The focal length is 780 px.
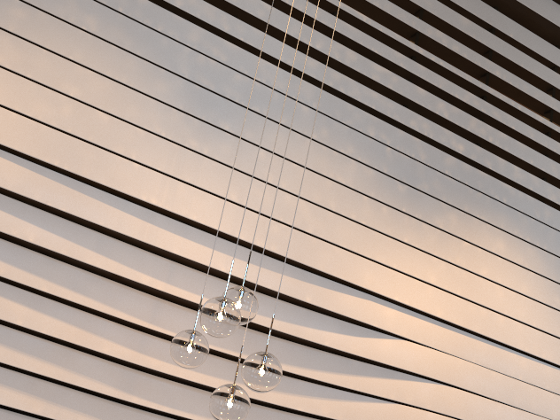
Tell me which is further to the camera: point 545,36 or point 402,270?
point 545,36

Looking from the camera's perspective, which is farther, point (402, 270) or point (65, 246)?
point (402, 270)

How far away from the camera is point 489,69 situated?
537 centimetres

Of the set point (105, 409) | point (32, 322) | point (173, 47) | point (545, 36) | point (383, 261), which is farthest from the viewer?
point (545, 36)

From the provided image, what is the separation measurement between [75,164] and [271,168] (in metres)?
1.05

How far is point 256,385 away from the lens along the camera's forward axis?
3.06m

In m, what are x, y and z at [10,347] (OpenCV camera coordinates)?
(-1.26, 0.64, 3.60)

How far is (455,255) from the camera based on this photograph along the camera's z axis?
15.4 ft

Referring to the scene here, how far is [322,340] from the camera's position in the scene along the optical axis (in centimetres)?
422

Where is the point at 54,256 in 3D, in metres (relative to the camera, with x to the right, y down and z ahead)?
(-1.08, 0.22, 3.74)

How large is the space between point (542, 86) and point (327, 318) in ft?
8.48

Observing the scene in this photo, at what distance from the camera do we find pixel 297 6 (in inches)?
182

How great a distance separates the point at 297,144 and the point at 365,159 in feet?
1.48

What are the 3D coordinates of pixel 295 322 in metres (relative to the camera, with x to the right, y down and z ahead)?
(0.08, 0.61, 4.19)

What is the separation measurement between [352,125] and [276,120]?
1.65 ft

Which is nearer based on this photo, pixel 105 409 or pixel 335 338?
pixel 105 409

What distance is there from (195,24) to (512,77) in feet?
7.59

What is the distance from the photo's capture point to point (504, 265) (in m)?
4.89

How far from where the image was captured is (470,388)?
177 inches

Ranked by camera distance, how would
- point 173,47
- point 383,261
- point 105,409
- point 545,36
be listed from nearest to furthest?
point 105,409 → point 173,47 → point 383,261 → point 545,36

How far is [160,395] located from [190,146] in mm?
1294

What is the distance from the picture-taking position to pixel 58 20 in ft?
12.7

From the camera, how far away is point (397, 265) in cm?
448
